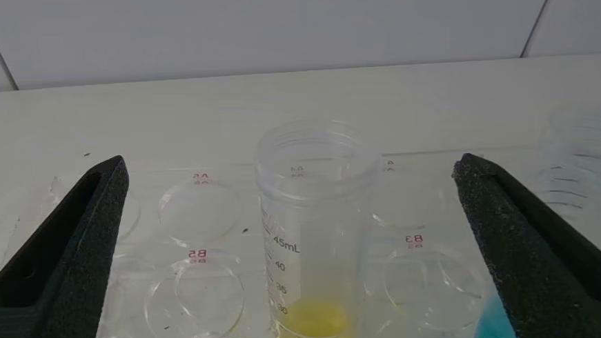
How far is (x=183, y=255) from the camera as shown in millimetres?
232

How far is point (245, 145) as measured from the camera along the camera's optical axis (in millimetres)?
296

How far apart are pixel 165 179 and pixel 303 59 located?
0.151 meters

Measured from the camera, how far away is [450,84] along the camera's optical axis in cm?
35.3

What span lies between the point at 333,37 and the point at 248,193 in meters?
0.150

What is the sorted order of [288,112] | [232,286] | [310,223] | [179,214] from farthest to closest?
[288,112] > [179,214] > [232,286] > [310,223]

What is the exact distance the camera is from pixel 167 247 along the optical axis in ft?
0.773

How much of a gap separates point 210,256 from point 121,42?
0.187 m

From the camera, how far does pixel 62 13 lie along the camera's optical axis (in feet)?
0.986

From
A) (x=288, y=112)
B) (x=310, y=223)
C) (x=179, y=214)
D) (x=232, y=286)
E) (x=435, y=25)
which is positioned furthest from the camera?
(x=435, y=25)

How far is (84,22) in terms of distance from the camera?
1.007 ft

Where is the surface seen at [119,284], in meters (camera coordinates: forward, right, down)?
(0.217, -0.093, 0.059)

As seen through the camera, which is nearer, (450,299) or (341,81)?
(450,299)

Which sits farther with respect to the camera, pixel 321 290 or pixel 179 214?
pixel 179 214

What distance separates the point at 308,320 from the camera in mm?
131

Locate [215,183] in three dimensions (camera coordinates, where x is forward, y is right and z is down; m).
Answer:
(0.270, -0.052, 0.009)

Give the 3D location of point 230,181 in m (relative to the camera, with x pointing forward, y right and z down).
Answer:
(0.272, -0.043, 0.008)

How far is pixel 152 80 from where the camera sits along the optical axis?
1.146 feet

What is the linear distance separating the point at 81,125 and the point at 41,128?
0.029 m

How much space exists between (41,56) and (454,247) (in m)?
0.314

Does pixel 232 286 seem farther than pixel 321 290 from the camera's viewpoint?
Yes

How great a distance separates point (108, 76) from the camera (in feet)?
1.117

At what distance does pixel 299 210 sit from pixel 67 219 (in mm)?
53
